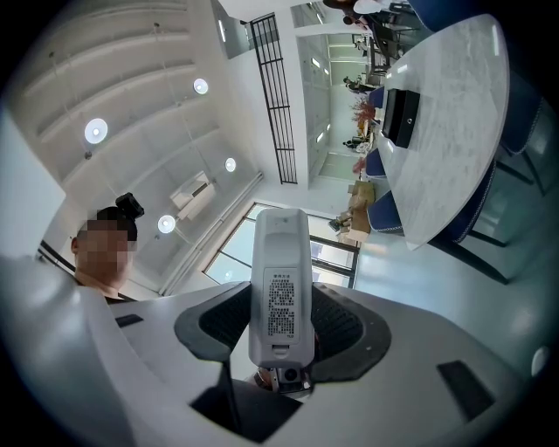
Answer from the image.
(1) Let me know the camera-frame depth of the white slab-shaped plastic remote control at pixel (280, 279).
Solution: 0.1 metres
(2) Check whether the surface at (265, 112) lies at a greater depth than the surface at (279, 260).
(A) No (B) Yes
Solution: B
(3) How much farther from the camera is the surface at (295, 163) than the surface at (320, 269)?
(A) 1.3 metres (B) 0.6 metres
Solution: A
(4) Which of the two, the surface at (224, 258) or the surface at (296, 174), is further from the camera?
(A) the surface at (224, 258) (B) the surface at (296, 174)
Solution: B
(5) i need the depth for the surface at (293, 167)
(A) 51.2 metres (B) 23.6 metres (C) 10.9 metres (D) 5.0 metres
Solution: D
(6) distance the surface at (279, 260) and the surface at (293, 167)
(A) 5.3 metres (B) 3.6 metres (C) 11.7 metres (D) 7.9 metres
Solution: A
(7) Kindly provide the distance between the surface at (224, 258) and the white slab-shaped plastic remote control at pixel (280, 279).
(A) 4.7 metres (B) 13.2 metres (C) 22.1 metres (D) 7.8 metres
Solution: A
